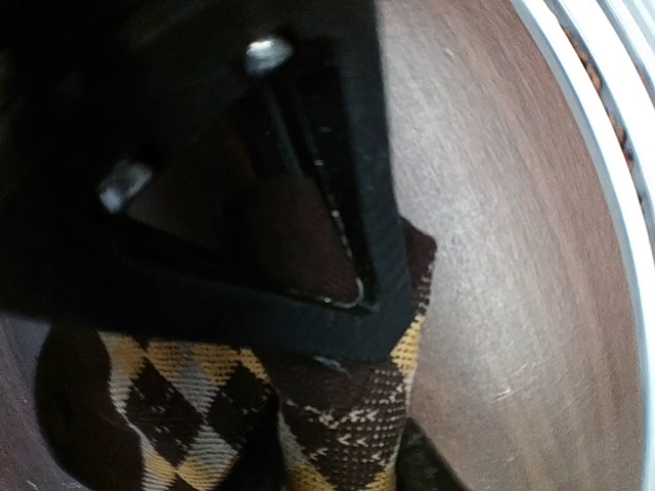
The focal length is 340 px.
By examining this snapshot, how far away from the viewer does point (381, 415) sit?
0.067 meters

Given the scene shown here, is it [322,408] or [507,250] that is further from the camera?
[507,250]

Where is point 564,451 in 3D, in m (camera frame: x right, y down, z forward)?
(0.084, 0.072, 0.094)

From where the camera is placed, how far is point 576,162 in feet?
0.295

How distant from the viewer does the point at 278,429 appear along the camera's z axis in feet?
0.234

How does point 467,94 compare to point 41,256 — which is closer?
point 41,256

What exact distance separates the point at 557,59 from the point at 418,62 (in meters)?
0.052

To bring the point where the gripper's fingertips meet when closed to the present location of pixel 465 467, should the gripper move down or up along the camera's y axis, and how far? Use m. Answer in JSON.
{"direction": "down", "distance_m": 0.018}

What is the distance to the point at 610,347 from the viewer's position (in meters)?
0.092

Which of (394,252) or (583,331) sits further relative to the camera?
(583,331)

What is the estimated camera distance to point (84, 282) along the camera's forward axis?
29mm

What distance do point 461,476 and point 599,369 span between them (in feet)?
0.199

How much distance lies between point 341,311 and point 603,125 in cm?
10.9

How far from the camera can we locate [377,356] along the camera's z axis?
0.071 m

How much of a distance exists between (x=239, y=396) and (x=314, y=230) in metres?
0.053

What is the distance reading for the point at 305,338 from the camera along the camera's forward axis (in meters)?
0.057

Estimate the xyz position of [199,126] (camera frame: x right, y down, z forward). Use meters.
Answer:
(-0.014, -0.013, 0.031)

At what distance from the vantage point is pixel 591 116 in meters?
0.088

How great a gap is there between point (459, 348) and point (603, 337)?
2.19 inches

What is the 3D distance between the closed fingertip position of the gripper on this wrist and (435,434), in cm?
3.0

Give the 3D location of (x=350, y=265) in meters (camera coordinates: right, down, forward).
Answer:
(0.003, 0.002, 0.066)

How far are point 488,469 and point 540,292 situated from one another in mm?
63

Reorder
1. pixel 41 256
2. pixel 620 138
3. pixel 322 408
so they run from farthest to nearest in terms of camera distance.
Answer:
pixel 620 138, pixel 322 408, pixel 41 256

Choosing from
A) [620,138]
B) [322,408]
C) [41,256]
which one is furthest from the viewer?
[620,138]

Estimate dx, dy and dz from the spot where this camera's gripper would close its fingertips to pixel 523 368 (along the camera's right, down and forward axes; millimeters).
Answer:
(58, -18, 0)

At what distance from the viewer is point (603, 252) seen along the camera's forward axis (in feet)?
0.297

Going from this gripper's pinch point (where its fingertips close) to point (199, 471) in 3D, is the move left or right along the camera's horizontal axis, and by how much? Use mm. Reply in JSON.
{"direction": "left", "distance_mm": 43}
